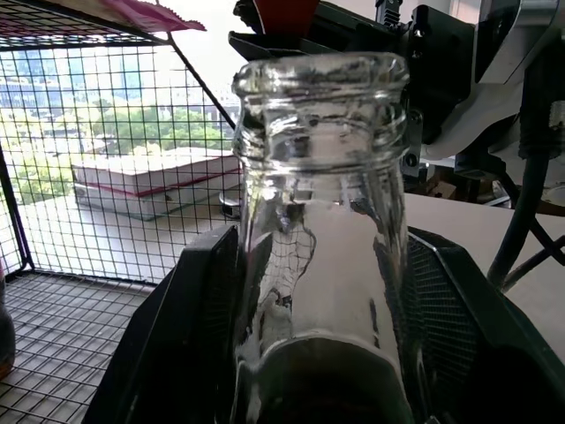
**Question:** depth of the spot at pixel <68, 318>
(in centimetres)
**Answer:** 32.8 centimeters

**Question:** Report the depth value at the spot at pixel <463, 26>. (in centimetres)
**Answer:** 14.5 centimeters

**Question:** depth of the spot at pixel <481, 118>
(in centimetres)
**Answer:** 15.1 centimeters

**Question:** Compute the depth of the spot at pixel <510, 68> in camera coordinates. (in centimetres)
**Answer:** 13.0 centimeters

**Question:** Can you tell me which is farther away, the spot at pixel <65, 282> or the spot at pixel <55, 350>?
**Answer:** The spot at pixel <65, 282>

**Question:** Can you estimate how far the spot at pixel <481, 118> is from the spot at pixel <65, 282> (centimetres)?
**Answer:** 42.9 centimeters

